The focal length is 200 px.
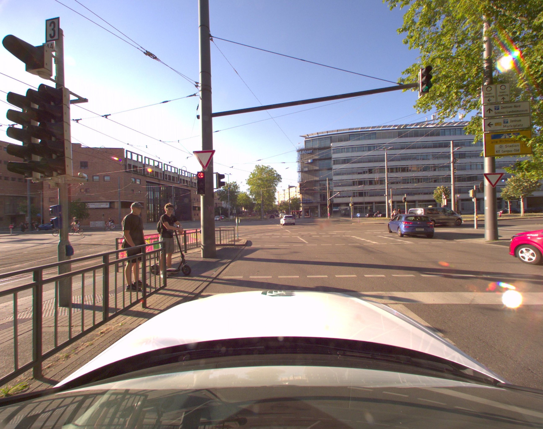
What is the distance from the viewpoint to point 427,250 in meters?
8.11

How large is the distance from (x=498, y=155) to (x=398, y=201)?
5453cm

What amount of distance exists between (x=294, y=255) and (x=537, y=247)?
702cm

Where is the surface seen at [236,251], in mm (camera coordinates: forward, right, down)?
(8571, -1621, 1608)

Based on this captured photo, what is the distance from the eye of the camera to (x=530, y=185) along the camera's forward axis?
25.5m

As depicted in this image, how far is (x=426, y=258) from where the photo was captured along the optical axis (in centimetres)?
680

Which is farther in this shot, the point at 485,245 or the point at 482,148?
the point at 482,148

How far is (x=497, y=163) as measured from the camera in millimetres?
56767

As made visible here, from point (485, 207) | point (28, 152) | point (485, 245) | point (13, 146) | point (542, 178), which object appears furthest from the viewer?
point (485, 207)

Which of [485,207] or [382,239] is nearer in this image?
[382,239]

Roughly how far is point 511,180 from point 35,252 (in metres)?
47.0

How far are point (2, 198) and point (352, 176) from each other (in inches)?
3622

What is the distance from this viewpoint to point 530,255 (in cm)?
594

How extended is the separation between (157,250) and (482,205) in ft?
266

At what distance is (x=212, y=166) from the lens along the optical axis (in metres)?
7.62

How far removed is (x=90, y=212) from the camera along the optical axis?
171ft

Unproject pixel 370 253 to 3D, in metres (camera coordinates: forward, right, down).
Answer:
(7.76, 3.65, 1.52)

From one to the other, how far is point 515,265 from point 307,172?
60.2 m

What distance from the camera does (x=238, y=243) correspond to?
10.3m

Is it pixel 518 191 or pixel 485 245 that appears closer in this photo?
pixel 485 245

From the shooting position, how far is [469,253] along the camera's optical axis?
7408 millimetres

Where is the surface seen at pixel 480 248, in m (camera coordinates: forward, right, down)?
(8.32, 8.41, 1.43)

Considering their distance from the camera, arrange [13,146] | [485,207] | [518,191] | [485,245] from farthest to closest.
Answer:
[485,207] → [518,191] → [485,245] → [13,146]
